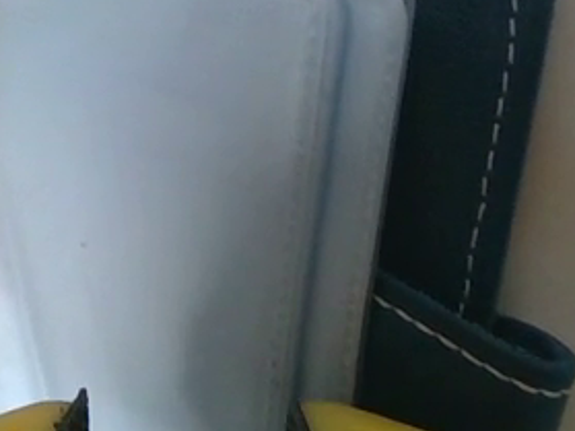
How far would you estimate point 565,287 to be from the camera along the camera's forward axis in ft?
0.32

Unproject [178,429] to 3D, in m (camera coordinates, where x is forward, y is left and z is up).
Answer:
(0.109, 0.015, -0.028)

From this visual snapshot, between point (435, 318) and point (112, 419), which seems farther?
point (112, 419)

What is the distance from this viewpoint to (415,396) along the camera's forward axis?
9.3cm

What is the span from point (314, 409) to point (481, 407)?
0.056ft

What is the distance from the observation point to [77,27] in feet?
0.34

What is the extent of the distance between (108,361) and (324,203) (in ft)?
0.13

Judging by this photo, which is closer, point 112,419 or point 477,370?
point 477,370

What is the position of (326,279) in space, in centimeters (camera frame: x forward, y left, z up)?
(9.6, -0.4, -0.7)

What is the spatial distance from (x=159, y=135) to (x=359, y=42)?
0.03m

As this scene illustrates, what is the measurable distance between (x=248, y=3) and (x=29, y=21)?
33 millimetres

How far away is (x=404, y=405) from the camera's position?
3.70 inches

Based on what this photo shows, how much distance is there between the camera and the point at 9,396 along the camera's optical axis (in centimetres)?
12.2

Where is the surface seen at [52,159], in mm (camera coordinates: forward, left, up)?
(108, 32, 8)

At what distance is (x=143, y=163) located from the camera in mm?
102

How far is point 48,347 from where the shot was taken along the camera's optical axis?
0.378 ft

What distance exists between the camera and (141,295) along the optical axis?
0.11 metres

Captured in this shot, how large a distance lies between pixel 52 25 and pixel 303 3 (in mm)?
36

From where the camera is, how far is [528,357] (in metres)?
0.09
